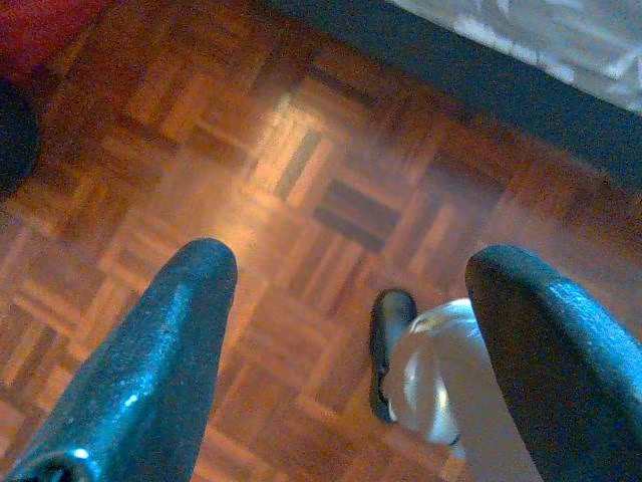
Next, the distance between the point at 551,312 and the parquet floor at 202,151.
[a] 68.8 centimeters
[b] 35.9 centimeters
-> a
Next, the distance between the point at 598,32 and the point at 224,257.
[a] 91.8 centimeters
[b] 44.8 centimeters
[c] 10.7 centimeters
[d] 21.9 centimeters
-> b
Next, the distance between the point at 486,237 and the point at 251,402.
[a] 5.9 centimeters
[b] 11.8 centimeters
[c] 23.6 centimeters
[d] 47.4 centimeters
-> d
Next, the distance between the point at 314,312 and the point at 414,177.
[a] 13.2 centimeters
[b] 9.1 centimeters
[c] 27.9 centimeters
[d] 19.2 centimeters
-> c
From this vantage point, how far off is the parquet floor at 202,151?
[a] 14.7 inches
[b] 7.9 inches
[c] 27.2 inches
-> c
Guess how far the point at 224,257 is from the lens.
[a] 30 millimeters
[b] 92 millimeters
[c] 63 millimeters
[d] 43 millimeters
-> b
